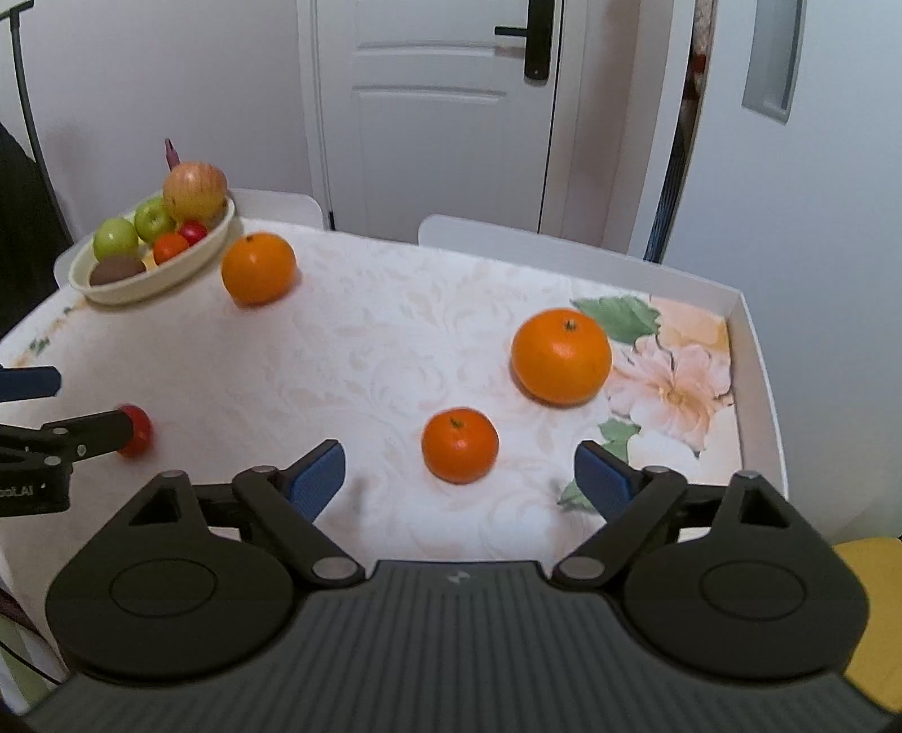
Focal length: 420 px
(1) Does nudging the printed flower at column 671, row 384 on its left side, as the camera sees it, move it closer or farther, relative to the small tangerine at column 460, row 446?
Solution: Farther.
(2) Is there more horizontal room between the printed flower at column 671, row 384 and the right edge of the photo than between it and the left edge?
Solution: No.
